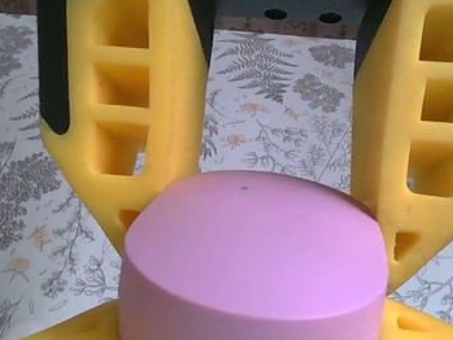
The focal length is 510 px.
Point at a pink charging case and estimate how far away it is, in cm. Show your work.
Position in the image: (253, 280)
Edge pixels: (119, 294), (379, 330)
Apparent size = sqrt((379 - 119)^2 + (330 - 294)^2) = 262 px
Real size: about 3.5 cm
Depth = focal length * real size / apparent size = 510 * 3.5 / 262 = 6.8 cm
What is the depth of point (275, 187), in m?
0.091
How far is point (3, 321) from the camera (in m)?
0.346
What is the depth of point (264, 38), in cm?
66.5
